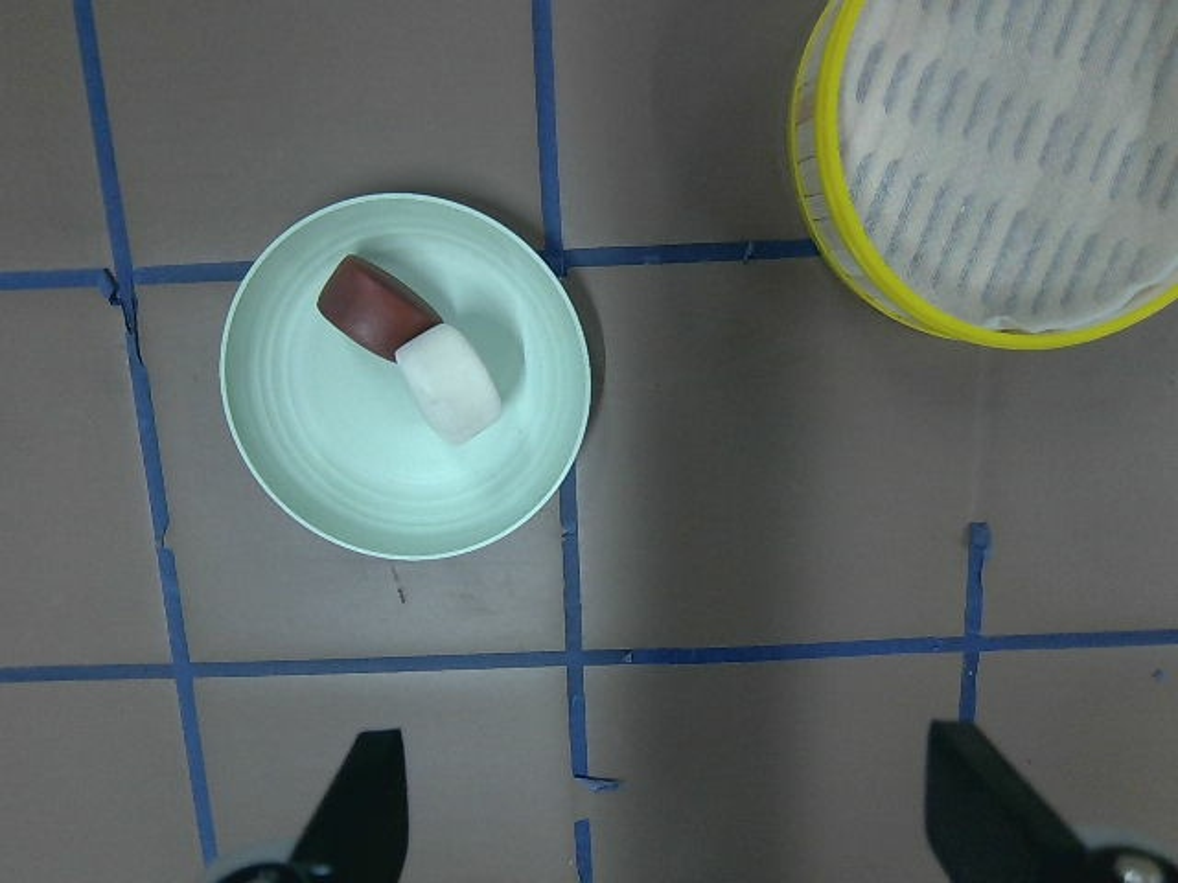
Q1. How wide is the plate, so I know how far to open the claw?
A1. 198 mm

